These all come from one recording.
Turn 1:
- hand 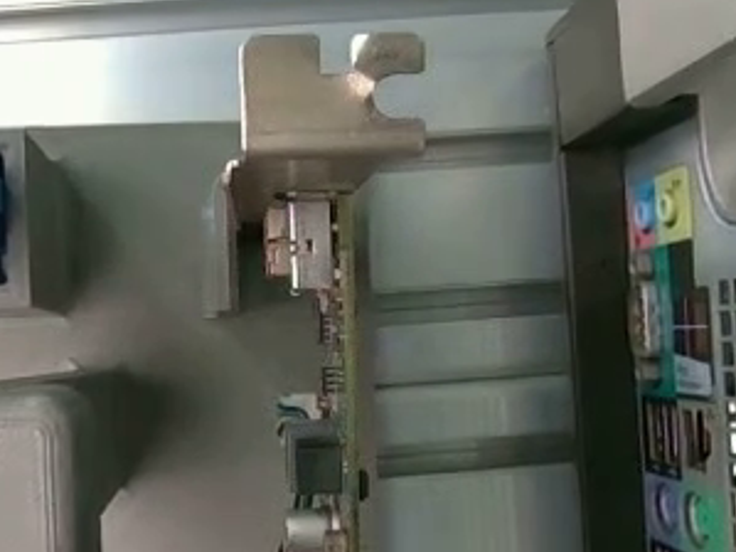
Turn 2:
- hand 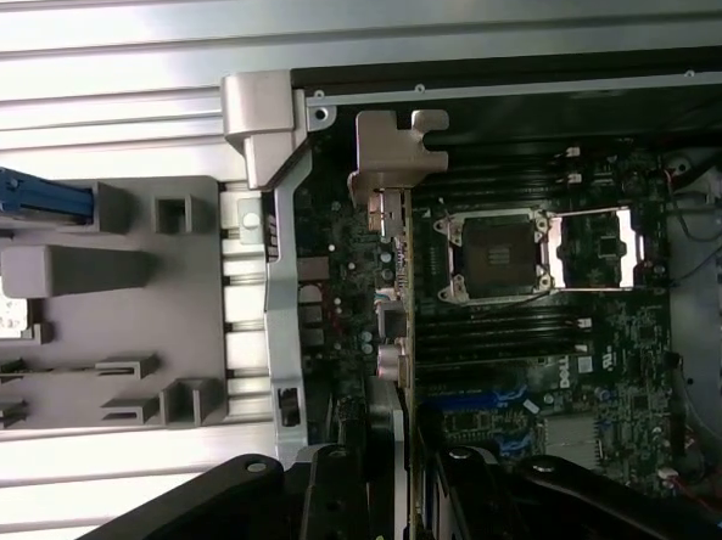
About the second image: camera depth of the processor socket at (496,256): 38.7 cm
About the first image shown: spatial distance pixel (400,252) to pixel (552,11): 7.4 cm
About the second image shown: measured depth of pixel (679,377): 40.3 cm
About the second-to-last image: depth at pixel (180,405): 24.1 cm
